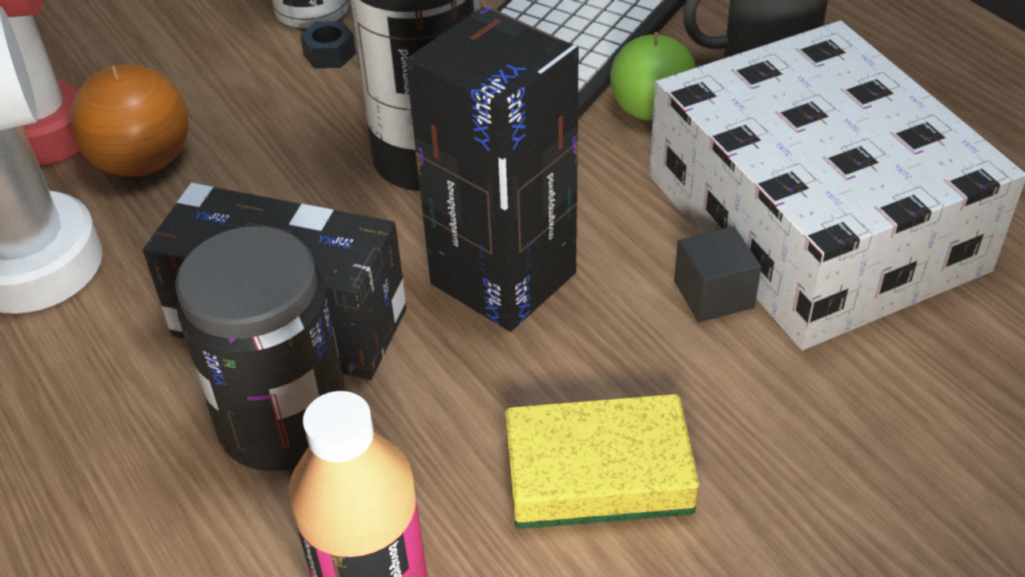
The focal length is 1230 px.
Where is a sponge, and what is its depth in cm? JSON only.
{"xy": [600, 462], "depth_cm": 70.3}
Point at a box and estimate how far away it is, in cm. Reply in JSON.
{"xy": [497, 163], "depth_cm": 71.2}
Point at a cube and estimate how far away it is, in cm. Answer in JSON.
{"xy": [717, 273], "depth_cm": 78.9}
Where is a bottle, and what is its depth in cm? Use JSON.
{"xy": [354, 496], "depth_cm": 56.4}
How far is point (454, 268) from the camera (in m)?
0.812
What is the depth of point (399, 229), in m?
0.886
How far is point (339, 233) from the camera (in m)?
0.766
